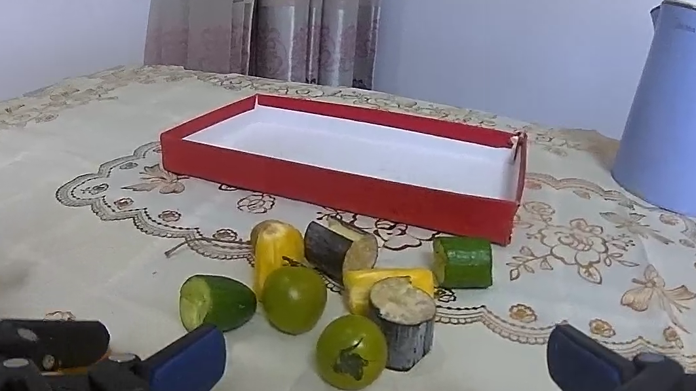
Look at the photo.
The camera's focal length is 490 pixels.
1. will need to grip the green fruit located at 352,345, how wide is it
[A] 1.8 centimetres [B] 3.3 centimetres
[B]
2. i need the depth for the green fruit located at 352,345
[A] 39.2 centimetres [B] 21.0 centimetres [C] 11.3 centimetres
[B]
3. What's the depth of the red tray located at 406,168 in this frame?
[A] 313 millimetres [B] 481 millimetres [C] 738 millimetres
[B]
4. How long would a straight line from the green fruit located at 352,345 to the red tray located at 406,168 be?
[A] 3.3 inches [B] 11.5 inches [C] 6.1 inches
[B]
